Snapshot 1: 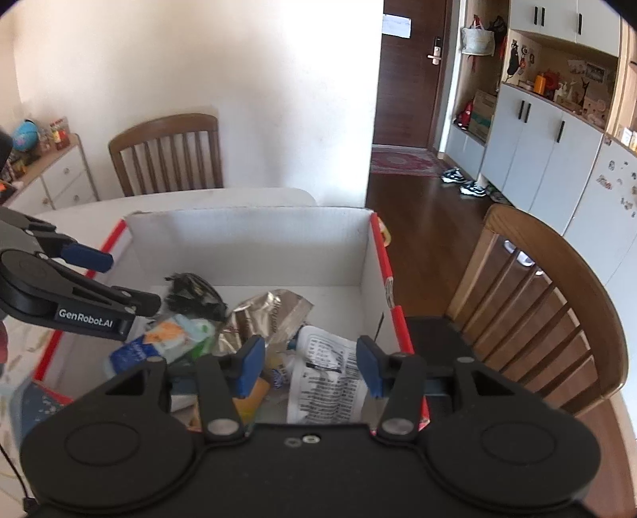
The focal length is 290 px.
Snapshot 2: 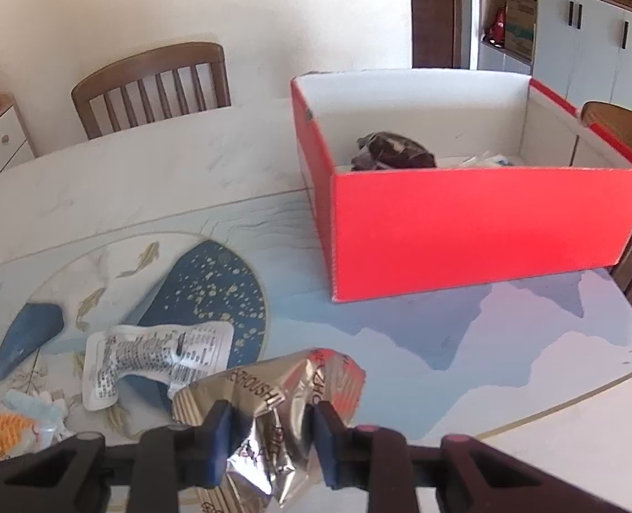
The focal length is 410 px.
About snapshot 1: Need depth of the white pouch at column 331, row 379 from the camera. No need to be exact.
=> Estimated at 22cm.
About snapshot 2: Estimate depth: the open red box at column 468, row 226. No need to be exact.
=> The depth is 27cm.
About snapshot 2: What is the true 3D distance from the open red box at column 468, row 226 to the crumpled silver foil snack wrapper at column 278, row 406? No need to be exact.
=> Around 19cm.
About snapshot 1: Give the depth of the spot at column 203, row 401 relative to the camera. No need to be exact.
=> Roughly 7cm.
